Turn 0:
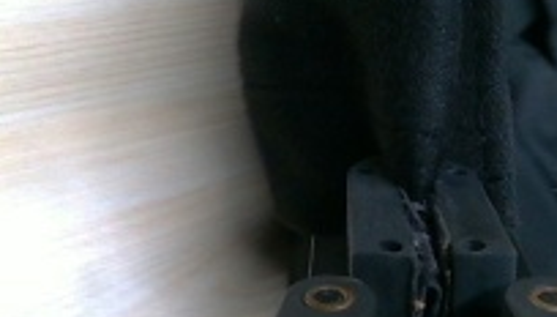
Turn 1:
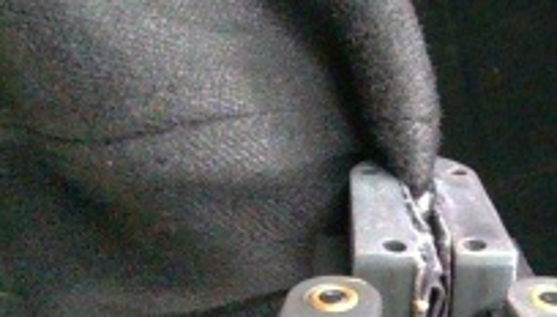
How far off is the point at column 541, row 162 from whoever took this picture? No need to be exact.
1167 mm
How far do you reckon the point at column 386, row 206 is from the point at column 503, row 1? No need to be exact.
1226 mm
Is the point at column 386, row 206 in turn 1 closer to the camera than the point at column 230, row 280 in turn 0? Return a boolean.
true
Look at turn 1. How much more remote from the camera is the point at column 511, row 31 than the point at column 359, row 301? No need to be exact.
1108 mm
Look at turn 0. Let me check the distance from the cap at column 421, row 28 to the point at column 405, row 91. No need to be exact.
11 mm
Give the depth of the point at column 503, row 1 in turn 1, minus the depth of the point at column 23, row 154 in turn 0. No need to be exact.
1011 mm
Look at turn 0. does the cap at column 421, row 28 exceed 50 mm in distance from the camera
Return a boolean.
true
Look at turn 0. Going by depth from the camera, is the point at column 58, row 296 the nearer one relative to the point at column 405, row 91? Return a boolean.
false
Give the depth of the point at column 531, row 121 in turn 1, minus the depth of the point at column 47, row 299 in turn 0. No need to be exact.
994 mm
